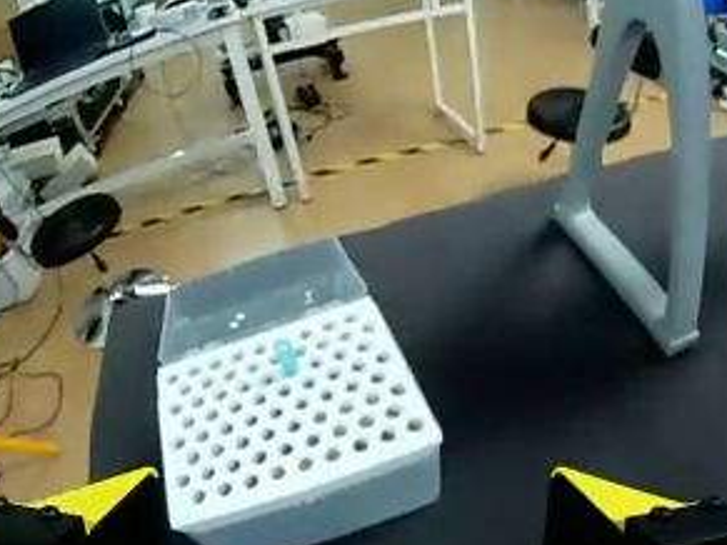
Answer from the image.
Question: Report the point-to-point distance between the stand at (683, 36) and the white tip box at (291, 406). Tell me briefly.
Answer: Roughly 0.27 meters.

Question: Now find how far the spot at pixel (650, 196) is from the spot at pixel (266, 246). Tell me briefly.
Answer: It's about 1.48 meters.

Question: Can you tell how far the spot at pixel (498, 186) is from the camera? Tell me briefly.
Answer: The depth is 1.83 meters.

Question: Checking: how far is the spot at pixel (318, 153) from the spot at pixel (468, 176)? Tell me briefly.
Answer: 0.68 meters or so.

